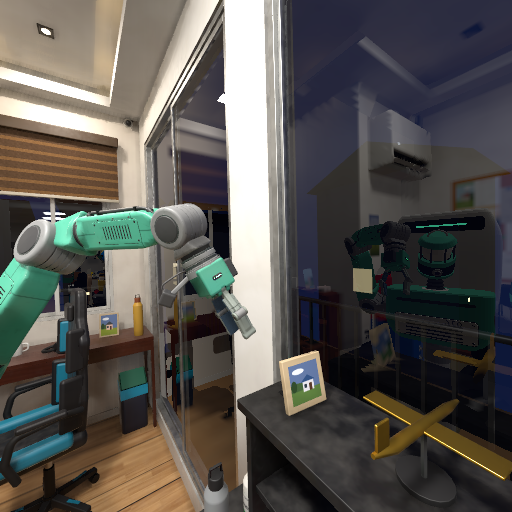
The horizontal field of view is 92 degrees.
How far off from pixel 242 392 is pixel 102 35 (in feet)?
7.925

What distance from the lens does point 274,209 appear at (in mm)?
771

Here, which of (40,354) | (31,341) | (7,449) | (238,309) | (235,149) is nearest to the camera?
(238,309)

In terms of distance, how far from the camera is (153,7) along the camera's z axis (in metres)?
1.315

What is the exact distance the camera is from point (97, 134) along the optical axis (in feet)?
7.190

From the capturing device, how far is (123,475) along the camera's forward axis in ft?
5.633

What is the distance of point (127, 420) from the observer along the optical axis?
210.9 centimetres

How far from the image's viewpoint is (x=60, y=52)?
183.4cm

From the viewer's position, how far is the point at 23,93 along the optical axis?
6.495 feet

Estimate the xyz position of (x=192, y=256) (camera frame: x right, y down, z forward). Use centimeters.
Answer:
(-10.6, 0.1, 40.8)

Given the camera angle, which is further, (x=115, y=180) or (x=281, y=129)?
(x=115, y=180)

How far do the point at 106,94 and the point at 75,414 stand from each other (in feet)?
8.492

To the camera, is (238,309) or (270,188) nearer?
(238,309)

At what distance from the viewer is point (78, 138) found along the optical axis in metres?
2.113

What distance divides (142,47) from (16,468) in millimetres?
2435

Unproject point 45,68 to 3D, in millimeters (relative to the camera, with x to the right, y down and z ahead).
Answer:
(-1707, -1521, 1988)

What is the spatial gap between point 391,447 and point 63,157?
275.6cm

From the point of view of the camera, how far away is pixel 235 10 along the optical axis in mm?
894

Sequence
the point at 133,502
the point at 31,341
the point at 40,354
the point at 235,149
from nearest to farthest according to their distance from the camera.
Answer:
the point at 235,149 → the point at 133,502 → the point at 40,354 → the point at 31,341

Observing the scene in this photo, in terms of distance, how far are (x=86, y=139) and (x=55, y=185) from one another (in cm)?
48.0

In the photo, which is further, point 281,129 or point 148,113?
point 148,113

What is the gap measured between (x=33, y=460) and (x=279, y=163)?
1.835 m

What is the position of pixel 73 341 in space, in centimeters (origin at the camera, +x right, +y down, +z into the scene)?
(-101.9, 47.7, 136.8)
